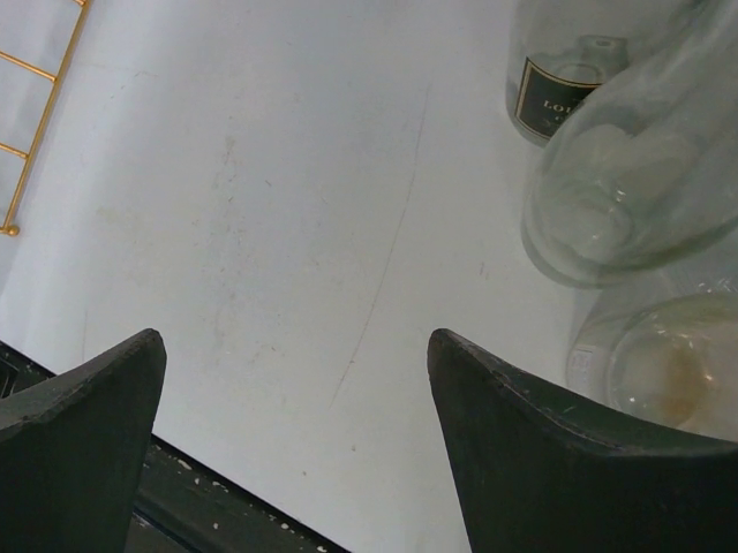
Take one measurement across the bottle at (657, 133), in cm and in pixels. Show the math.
Physical size: about 6.9 cm
Edges: (613, 78), (733, 226)
Size in the image = sqrt((733 - 613)^2 + (226 - 78)^2) = 191 px
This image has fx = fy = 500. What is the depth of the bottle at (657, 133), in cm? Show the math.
Depth = focal length * physical size / size in the image = 500 * 6.9 / 191 = 18.1 cm
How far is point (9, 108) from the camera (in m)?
0.549
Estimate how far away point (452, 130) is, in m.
0.377
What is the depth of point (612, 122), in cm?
18.9
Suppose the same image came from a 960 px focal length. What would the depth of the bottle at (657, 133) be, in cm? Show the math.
Depth = focal length * physical size / size in the image = 960 * 6.9 / 191 = 34.7 cm
